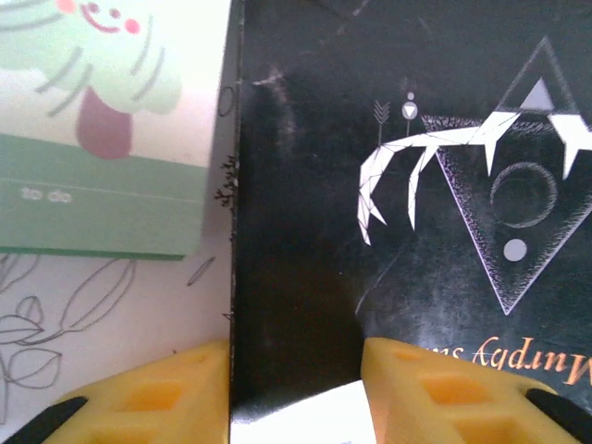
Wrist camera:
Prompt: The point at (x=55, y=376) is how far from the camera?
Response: The depth is 7.6 cm.

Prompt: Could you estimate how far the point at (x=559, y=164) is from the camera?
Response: Approximately 9.6 cm.

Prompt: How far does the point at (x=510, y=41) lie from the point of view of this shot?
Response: Somewhere near 8.9 cm.

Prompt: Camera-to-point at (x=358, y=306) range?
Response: Close to 9.2 cm.

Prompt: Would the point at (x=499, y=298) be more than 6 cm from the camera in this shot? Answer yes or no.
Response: Yes.

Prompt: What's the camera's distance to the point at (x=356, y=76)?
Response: The point at (x=356, y=76) sits about 8.3 cm away.

